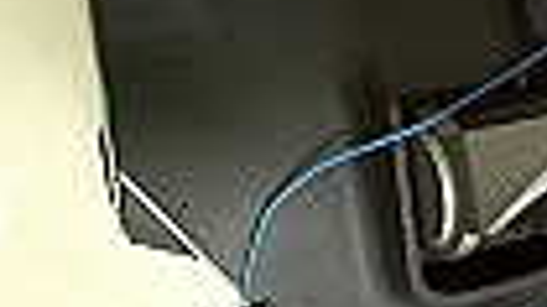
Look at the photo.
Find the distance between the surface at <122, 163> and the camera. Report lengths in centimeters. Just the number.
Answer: 39.7
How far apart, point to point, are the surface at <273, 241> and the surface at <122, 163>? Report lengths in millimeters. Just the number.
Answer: 137
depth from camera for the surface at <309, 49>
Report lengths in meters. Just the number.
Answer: 0.409
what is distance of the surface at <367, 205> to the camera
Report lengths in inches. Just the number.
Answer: 15.7
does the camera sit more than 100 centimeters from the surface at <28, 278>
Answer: No
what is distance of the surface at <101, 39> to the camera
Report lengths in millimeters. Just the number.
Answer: 391
